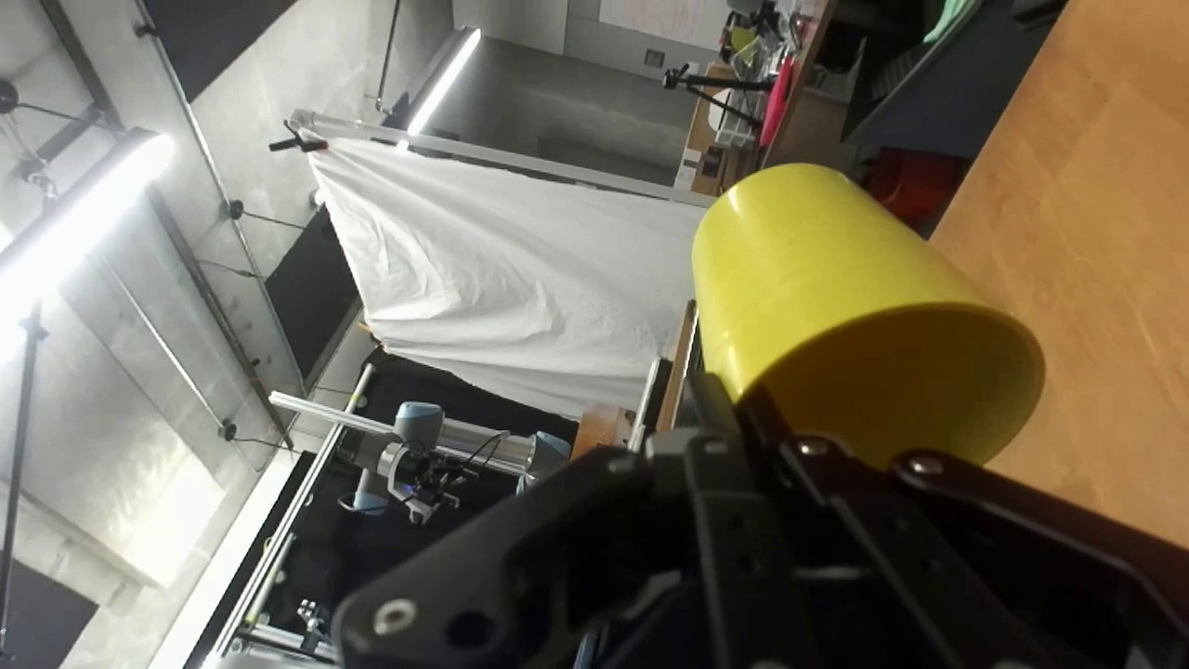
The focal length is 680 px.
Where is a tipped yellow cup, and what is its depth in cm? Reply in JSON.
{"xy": [832, 266], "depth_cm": 15.4}
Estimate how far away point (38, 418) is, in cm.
365.9
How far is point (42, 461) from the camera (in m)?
3.771
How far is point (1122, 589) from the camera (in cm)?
9.5
